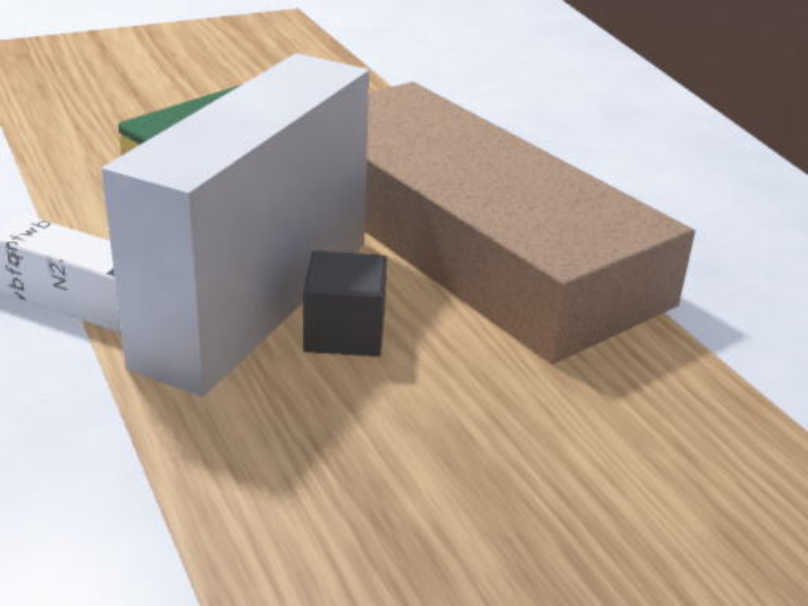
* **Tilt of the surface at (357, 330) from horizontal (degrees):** 90
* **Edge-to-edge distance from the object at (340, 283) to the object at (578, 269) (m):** 0.035
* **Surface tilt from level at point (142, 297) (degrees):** 90
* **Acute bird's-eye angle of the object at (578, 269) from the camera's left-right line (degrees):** 52
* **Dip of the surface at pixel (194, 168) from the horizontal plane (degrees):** 0
